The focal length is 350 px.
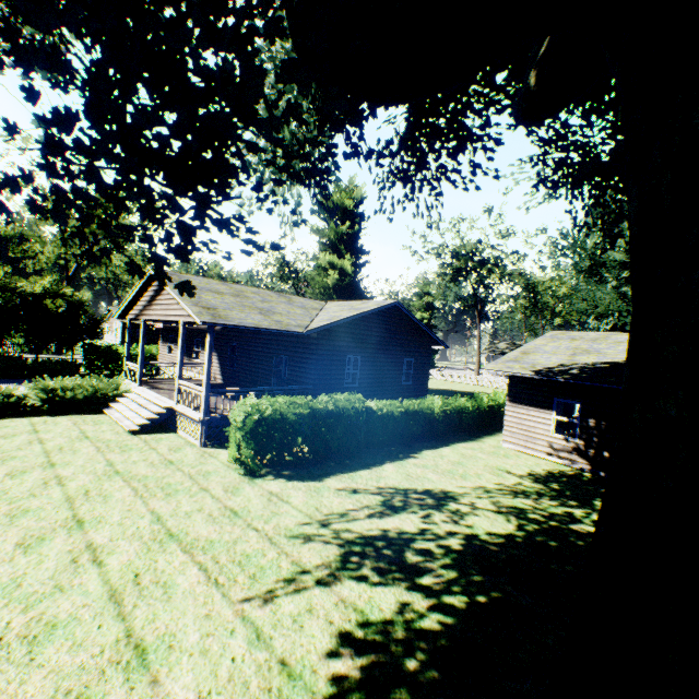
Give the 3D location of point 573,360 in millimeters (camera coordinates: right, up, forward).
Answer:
(9452, -483, 14719)

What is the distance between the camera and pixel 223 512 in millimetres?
8164

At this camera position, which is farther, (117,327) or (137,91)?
(117,327)

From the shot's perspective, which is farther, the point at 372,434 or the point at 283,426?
the point at 372,434

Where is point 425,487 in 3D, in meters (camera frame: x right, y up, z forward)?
(2.32, -4.23, 10.70)

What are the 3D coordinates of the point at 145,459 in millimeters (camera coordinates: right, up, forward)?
(-6415, -3457, 11008)

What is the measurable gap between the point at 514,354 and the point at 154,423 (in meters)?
16.3

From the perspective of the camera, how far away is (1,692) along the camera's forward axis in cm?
388

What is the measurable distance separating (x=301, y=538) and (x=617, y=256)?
25817 millimetres

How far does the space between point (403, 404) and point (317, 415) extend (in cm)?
528

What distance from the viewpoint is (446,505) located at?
31.5 ft

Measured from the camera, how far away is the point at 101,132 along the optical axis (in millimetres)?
4906

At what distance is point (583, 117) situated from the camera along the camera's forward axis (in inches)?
310

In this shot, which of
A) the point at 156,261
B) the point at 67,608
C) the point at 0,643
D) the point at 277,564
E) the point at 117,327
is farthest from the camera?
the point at 117,327

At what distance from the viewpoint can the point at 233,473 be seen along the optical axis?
10500 millimetres

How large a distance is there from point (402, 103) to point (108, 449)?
12.9m

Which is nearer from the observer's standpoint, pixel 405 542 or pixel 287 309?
pixel 405 542

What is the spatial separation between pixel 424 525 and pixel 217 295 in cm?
1202

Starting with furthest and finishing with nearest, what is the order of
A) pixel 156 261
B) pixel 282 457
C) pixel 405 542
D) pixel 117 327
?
pixel 117 327
pixel 282 457
pixel 405 542
pixel 156 261

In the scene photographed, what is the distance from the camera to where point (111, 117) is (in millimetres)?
3430

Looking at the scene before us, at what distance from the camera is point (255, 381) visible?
1939cm

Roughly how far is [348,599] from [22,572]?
5.35 metres

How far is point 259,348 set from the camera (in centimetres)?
1925
